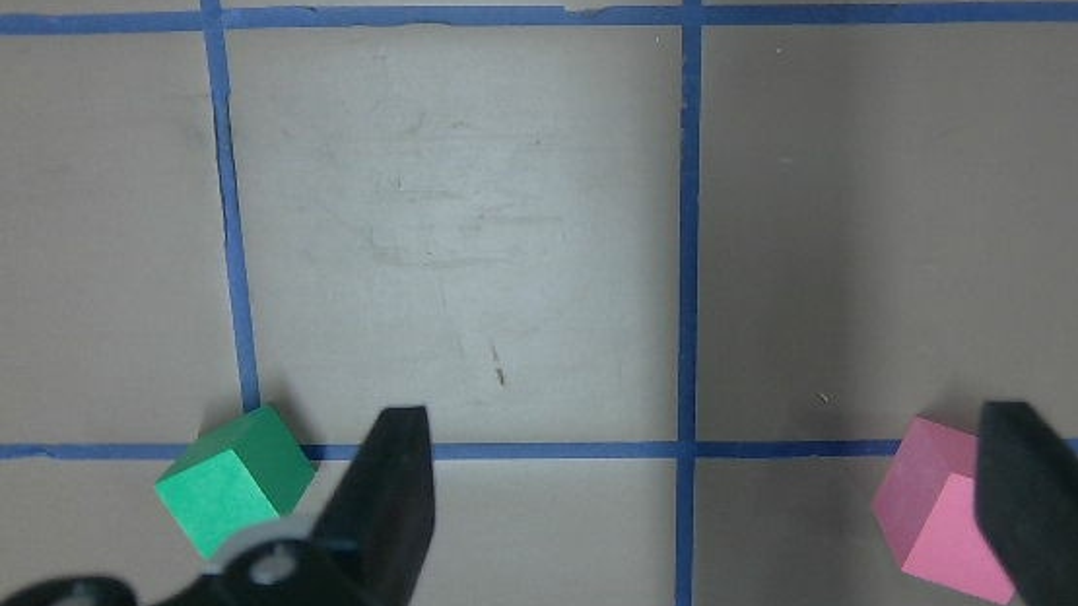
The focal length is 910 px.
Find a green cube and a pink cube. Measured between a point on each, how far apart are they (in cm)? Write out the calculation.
Green cube: pixel (243, 476), depth ~ 45.5 cm
Pink cube: pixel (925, 498), depth ~ 45.8 cm
Gap across the image ~ 34.3 cm
Depth gap = 45.8 - 45.5 = 0.3 cm
Distance = sqrt(gap across the image**2 + depth gap**2) = sqrt(34.3**2 + 0.3**2) = 34.3 cm
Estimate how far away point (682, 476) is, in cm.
50.7
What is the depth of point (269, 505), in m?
0.459
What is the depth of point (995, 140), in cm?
46.4
